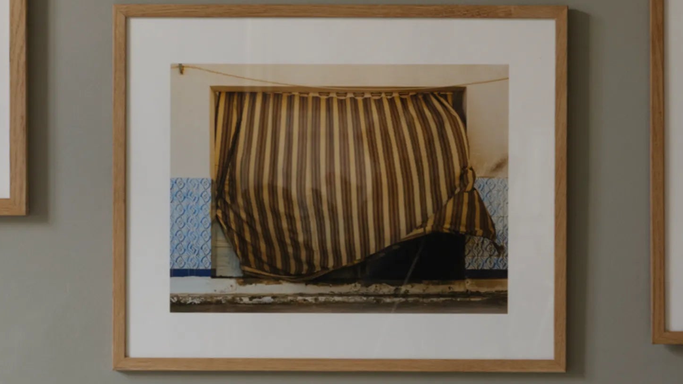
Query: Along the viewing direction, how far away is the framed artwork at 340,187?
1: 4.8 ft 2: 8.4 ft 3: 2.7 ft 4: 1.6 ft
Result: 1
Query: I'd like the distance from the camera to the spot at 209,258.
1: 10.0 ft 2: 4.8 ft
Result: 2
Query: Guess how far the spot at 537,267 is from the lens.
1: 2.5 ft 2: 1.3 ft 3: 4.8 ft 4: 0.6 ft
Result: 3
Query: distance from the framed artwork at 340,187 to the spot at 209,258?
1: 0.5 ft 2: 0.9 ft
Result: 1
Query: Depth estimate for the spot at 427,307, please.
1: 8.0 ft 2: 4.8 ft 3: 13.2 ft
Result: 2
